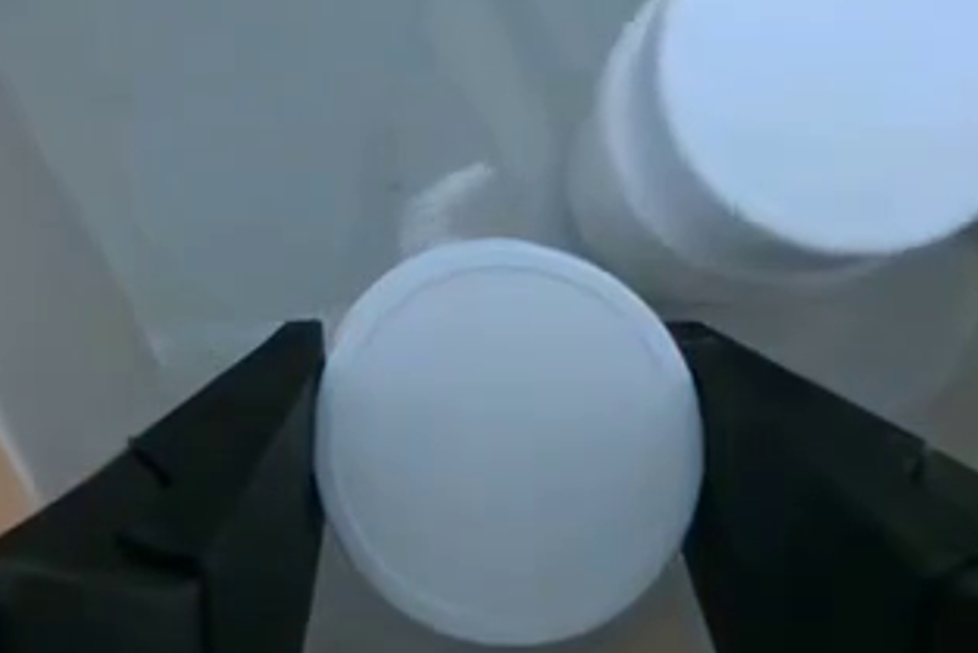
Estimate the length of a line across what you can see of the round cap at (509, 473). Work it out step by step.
Physical size ≈ 3.3 cm
Edges: (509, 242), (509, 642)
Size in pixels = 642 − 242 = 400 px
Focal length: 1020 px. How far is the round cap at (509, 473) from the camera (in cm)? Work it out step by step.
Depth = focal length × physical size ÷ size in pixels = 1020 × 3.3 ÷ 400 = 8.4 cm
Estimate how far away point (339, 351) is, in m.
0.09
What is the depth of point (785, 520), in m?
0.08
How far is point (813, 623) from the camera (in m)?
0.07
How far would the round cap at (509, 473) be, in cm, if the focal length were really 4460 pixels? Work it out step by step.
Depth = focal length × physical size ÷ size in pixels = 4460 × 3.3 ÷ 400 = 36.8 cm
